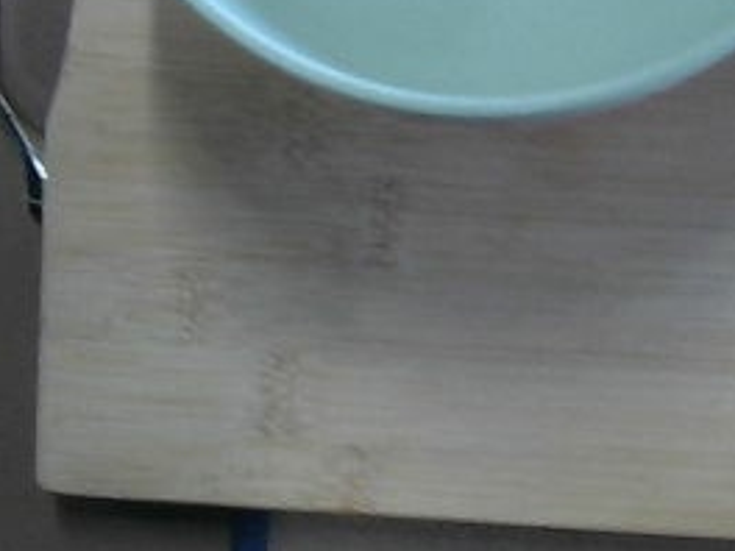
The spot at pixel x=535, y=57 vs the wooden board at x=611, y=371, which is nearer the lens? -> It's the spot at pixel x=535, y=57.
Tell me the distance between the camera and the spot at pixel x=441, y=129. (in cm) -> The camera is 26.7cm from the spot at pixel x=441, y=129.
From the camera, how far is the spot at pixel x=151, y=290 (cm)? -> Approximately 27.5cm.
